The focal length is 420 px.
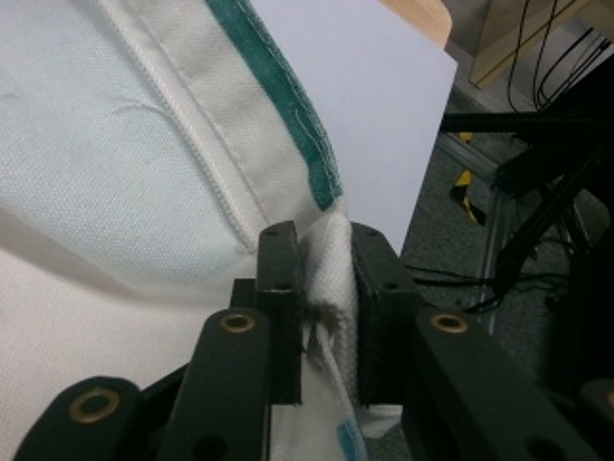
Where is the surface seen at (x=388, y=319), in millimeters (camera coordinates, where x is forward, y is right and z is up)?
(78, 15, -17)

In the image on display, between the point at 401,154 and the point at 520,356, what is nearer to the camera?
the point at 401,154

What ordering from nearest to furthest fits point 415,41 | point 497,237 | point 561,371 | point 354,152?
1. point 354,152
2. point 415,41
3. point 561,371
4. point 497,237

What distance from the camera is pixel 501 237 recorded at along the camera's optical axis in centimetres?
117.6

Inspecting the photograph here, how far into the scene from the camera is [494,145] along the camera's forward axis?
129.3 cm

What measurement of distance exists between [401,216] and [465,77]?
1343 millimetres

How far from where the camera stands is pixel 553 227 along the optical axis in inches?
50.15

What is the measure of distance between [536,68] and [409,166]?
1407 mm

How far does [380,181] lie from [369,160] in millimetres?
13

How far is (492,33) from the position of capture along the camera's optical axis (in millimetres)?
1447

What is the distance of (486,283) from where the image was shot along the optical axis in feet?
3.550

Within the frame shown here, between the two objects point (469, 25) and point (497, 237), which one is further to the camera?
point (469, 25)

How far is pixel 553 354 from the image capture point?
1.070 metres

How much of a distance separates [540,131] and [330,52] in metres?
1.009

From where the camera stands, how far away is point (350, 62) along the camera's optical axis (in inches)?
9.92

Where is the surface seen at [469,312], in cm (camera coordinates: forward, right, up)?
(102.6, 38.9, -19.7)

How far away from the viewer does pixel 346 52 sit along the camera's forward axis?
0.254m

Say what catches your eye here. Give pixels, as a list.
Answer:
- bag (327,279)
